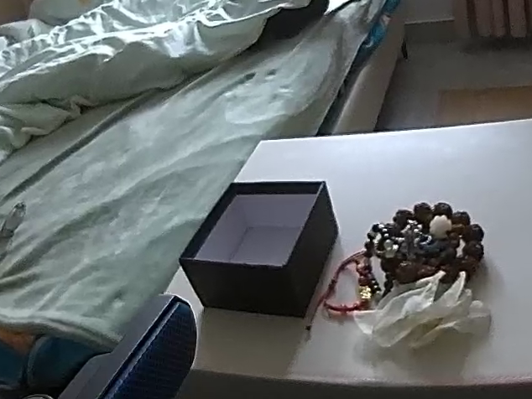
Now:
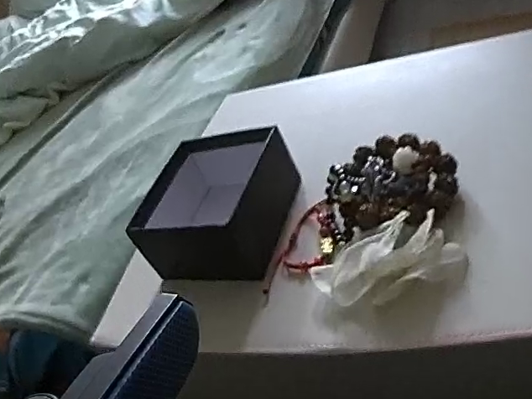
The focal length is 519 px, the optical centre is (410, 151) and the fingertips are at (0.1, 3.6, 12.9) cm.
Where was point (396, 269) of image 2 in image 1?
[432, 319]
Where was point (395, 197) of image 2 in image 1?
[430, 257]
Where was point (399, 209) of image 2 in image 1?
[435, 269]
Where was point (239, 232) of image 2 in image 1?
[294, 275]
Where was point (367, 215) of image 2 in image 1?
[406, 271]
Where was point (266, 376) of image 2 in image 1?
out of view
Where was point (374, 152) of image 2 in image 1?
[413, 217]
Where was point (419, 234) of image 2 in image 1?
[451, 291]
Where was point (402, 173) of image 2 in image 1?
[437, 237]
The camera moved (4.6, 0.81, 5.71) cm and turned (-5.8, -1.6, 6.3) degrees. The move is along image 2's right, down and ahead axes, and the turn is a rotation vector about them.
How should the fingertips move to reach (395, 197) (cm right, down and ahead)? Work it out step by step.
Match in image 1: (430, 257)
Lens distortion: small
With the camera's turn undone = (430, 257) rotated by (5.8, 1.6, -6.3) degrees = (453, 200)
Disparity in x = 453 - 395 = 58 px
Pixels from centre = 453 - 410 = 43 px
Depth = (focal length * move right - pixels from centre * move ahead) / disparity = (519 * 4.6 - 43 * 5.71) / 58 = (2387.4 - 245.53) / 58 = 2141.87 / 58 = 36.9 cm
Right of the camera = (x - centre x) * depth / focal length = (395 - 410) * 36.9 / 519 = -1.1 cm
Down from the camera = (y - centre y) * depth / focal length = (197 - 151) * 36.9 / 519 = 3.3 cm
From the fingertips = (right, down, depth) - fingertips = (-1.1, 3.3, 36.9) - (0.1, 3.6, 12.9) = (-1.2, -0.3, 24.0) cm
Between the fingers? no
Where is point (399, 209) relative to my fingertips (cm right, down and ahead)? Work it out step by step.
Match in image 1: (435, 269)
Lens distortion: small
With the camera's turn undone = (435, 269) rotated by (5.8, 1.6, -6.3) degrees = (459, 211)
Disparity in x = 459 - 399 = 60 px
Pixels from centre = 459 - 410 = 49 px
Depth = (focal length * move right - pixels from centre * move ahead) / disparity = (519 * 4.6 - 49 * 5.71) / 60 = (2387.4 - 279.79) / 60 = 2107.61 / 60 = 35.1 cm
Right of the camera = (x - centre x) * depth / focal length = (399 - 410) * 35.1 / 519 = -0.7 cm
Down from the camera = (y - centre y) * depth / focal length = (209 - 151) * 35.1 / 519 = 3.9 cm
From the fingertips = (right, down, depth) - fingertips = (-0.7, 3.9, 35.1) - (0.1, 3.6, 12.9) = (-0.8, 0.3, 22.2) cm
Between the fingers? no
